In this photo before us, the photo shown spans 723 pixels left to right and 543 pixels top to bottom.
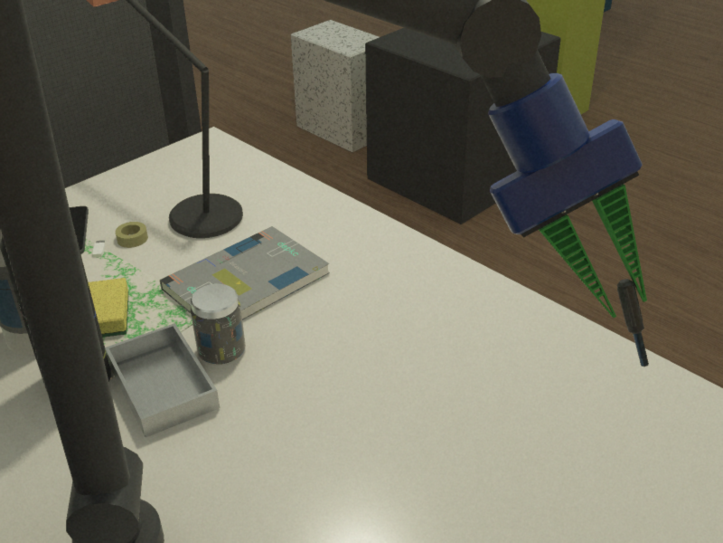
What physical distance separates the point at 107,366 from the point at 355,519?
0.42m

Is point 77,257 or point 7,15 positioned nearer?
point 7,15

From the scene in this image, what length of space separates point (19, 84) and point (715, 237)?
7.497 ft

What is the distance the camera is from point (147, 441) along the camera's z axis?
1.09 m

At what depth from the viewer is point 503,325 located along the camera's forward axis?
4.135 ft

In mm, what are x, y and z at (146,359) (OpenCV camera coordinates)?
(-301, 124, 1205)

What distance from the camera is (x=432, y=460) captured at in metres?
1.06

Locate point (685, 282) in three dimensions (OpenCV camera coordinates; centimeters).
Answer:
(88.2, 3.1, 233.5)

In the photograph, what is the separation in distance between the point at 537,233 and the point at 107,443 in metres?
1.89

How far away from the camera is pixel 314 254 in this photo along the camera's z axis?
1377 mm

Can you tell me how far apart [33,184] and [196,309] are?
0.51m

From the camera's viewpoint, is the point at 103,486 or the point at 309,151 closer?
the point at 103,486

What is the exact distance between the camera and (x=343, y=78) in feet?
9.24

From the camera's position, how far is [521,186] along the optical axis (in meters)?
0.80

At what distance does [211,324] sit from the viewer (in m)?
1.15

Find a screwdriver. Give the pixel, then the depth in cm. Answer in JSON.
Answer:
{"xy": [633, 316], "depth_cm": 84.8}

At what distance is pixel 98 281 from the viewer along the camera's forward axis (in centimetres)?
130.9

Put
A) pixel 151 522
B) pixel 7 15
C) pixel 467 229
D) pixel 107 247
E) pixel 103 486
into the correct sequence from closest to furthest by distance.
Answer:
1. pixel 7 15
2. pixel 103 486
3. pixel 151 522
4. pixel 107 247
5. pixel 467 229
